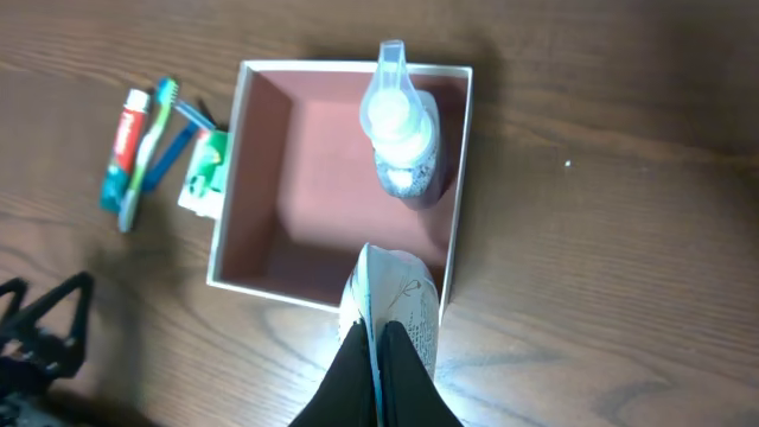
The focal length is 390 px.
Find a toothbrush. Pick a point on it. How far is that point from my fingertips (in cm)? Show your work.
Where the fingertips would meet: at (375, 353), depth ≈ 9.5 cm
Toothbrush: at (167, 90), depth ≈ 44.6 cm
Ahead = object depth - fingertip depth = 44.6 - 9.5 = 35.1 cm
Right of the fingertips ≈ -24.3 cm
Down from the fingertips ≈ -17.6 cm
Total distance = √(ahead² + right² + down²) = √(35.1² + (-24.3)² + (-17.6)²) = 46.2 cm
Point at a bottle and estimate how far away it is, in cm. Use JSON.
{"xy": [399, 108], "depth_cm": 21.0}
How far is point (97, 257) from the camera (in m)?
0.46
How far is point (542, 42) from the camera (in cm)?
35.4
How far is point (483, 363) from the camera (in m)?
0.34
